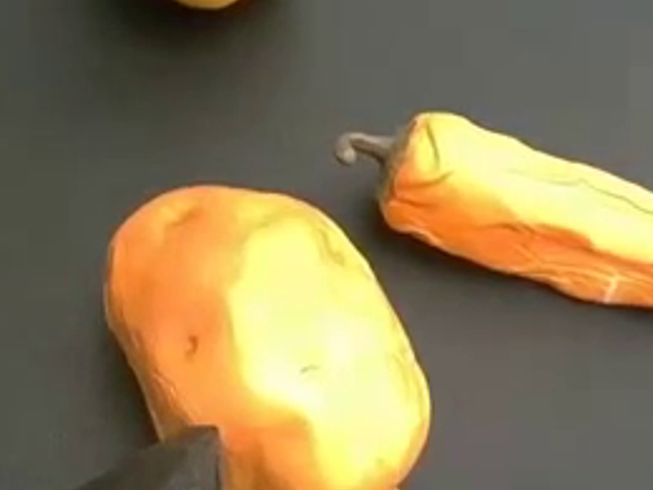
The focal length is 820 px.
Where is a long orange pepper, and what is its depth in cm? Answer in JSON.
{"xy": [561, 207], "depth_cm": 24.1}
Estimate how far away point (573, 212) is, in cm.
24.2
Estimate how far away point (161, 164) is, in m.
0.24
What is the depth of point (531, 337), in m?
0.25
